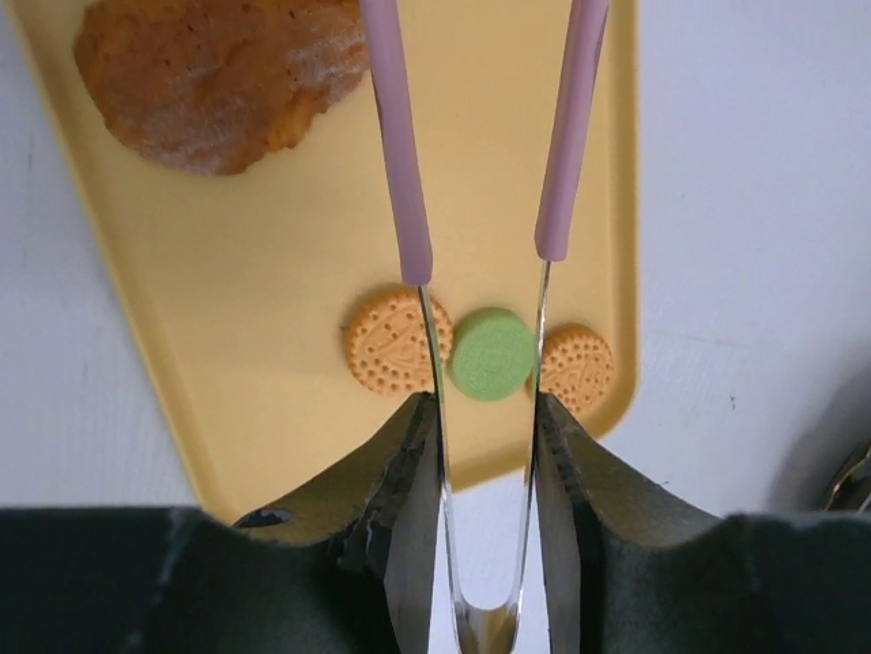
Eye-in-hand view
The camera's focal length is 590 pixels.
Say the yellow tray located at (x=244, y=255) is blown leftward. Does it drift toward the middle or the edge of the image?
The edge
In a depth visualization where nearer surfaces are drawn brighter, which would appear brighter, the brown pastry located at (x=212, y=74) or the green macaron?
The brown pastry
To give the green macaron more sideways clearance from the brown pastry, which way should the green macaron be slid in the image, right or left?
Right
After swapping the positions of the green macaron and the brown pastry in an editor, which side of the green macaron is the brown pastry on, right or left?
Right
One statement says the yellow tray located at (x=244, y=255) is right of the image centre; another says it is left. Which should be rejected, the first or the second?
The first
